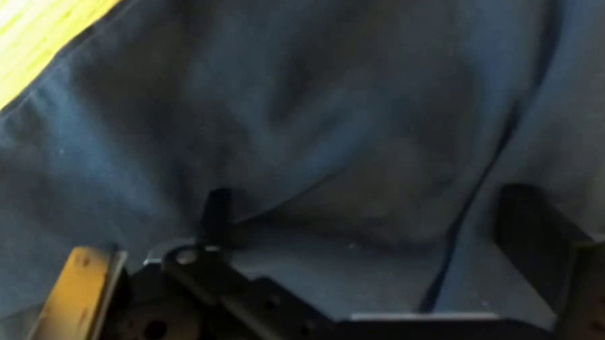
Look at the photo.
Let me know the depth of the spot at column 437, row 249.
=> 17.4 cm
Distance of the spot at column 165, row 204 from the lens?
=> 16.6 cm
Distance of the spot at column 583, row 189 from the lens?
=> 16.7 cm
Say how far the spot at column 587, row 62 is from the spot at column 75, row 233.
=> 17.5 cm
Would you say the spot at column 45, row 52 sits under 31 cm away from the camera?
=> yes
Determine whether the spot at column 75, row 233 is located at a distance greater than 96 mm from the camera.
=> yes
